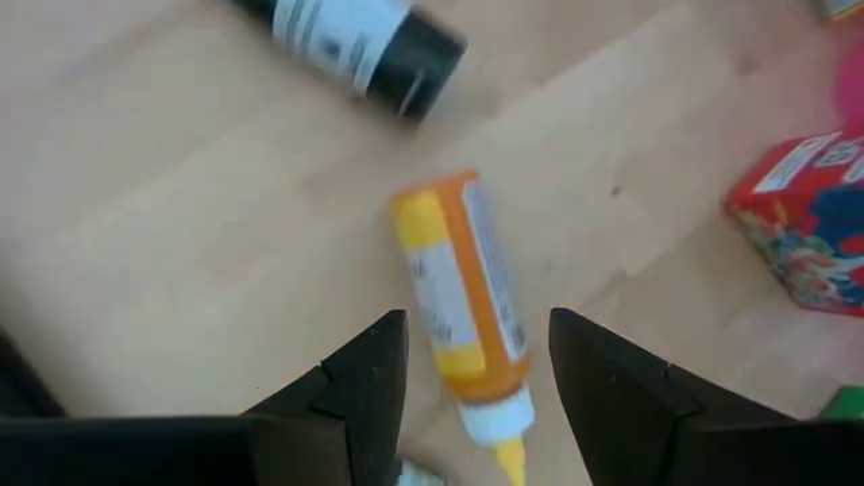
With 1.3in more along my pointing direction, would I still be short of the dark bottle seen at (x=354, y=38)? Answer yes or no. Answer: Yes.
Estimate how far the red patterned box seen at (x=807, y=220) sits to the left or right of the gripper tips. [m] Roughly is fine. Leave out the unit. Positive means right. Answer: +0.13
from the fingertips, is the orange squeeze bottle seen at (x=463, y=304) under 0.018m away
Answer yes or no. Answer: No.
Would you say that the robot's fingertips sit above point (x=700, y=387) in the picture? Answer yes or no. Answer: Yes.
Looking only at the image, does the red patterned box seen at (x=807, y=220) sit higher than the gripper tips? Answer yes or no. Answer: Yes.
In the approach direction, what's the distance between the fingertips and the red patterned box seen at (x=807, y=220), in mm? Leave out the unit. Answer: 62
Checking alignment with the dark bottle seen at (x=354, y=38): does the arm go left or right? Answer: left
